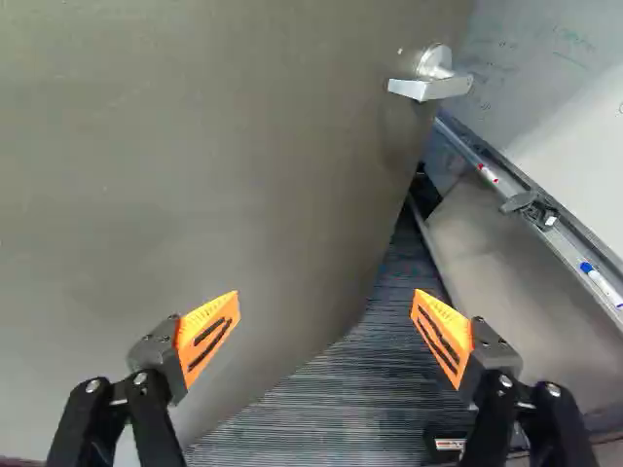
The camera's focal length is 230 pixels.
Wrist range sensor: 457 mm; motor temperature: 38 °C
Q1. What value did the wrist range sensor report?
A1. The wrist range sensor reported 457 mm.

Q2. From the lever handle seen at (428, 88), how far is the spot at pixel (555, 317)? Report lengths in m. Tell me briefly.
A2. It comes to 0.926 meters.

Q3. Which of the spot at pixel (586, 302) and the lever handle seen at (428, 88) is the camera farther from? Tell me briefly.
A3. The spot at pixel (586, 302) sits farther back.

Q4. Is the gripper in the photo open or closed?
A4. It is open

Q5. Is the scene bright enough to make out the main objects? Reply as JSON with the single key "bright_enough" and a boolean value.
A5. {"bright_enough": true}

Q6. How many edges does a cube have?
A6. 12 edges

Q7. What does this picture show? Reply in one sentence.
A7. A gripper with two orange-tipped fingers is in front of a large grey door with a metal lever handle, beside a whiteboard whose tray holds markers.

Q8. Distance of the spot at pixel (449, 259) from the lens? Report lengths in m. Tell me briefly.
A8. It's about 1.374 meters away.

